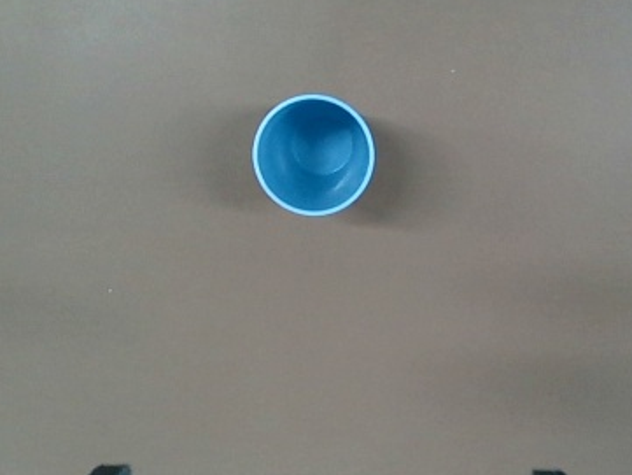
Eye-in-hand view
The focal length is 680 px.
[request] Can you tell how far the spot at [319, 468] is from the camera?
Options: 101 centimeters | 61 centimeters
[reply] 61 centimeters
[request] I'd like the distance from the camera to the spot at [517, 262].
Options: 86 centimeters | 55 centimeters
[reply] 55 centimeters
[request] Work out how far the spot at [132, 262] is from the spot at [217, 42].
Options: 36 centimeters | 19 centimeters
[reply] 19 centimeters
